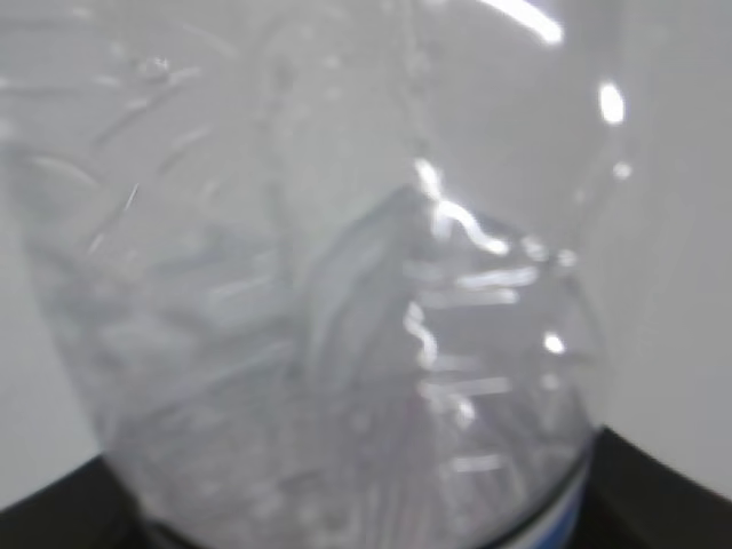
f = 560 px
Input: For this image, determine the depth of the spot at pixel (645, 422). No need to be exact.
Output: about 23 cm
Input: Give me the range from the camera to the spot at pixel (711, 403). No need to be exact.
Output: about 22 cm
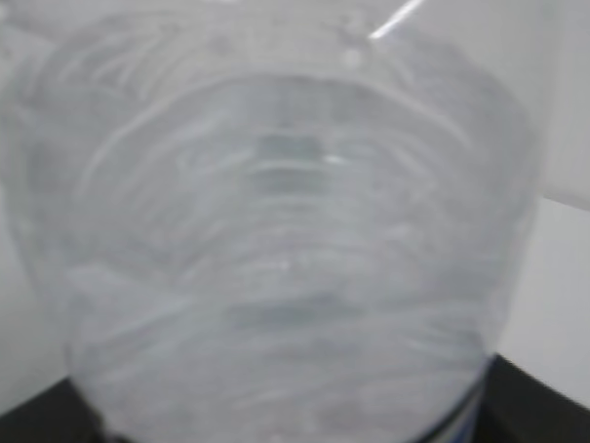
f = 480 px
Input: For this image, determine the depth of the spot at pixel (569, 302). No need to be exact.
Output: about 33 cm
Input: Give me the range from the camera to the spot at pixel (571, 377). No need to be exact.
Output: about 28 cm
